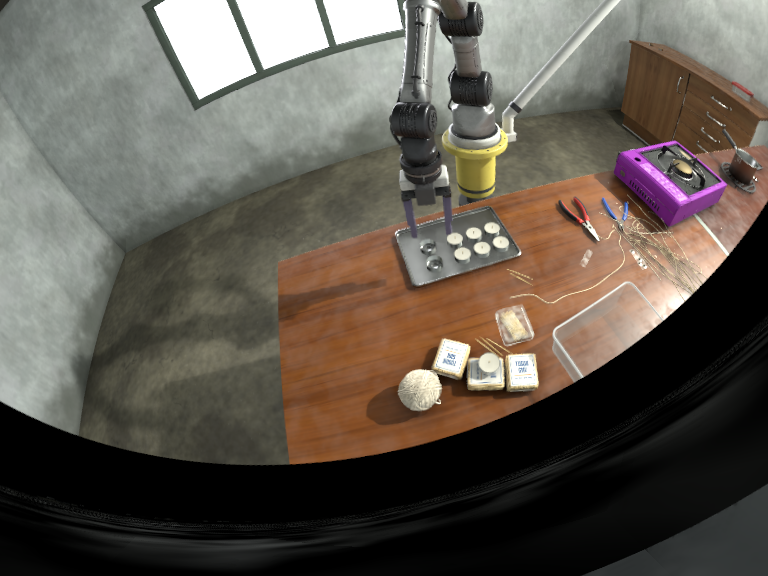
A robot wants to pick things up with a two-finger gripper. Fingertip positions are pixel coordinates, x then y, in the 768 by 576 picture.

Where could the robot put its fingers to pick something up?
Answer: [[395, 399], [444, 382]]

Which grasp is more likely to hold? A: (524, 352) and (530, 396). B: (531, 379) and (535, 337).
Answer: A

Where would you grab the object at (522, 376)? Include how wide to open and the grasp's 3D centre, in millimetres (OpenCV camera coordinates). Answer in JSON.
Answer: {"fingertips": [[513, 352], [527, 396]], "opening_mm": 89, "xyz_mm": [247, 156, 551]}

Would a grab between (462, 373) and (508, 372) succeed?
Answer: Yes

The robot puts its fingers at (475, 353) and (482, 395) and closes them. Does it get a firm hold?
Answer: Yes

